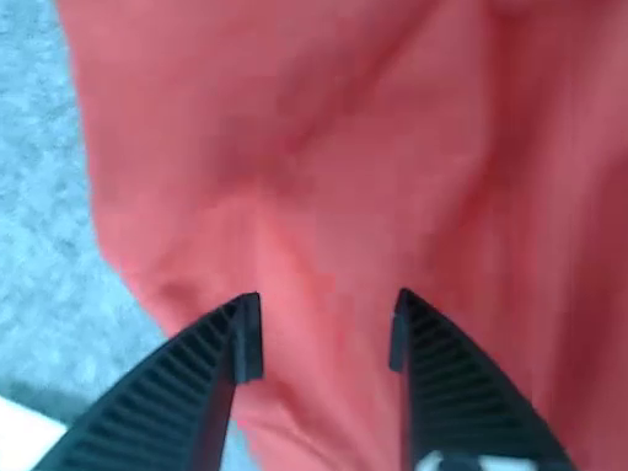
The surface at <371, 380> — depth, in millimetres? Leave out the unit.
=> 173
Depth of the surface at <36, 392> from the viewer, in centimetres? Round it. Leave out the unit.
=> 18
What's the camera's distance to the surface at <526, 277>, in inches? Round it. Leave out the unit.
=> 6
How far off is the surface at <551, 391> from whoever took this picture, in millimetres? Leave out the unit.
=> 163
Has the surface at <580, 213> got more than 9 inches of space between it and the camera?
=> no
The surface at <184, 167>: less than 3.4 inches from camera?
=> no
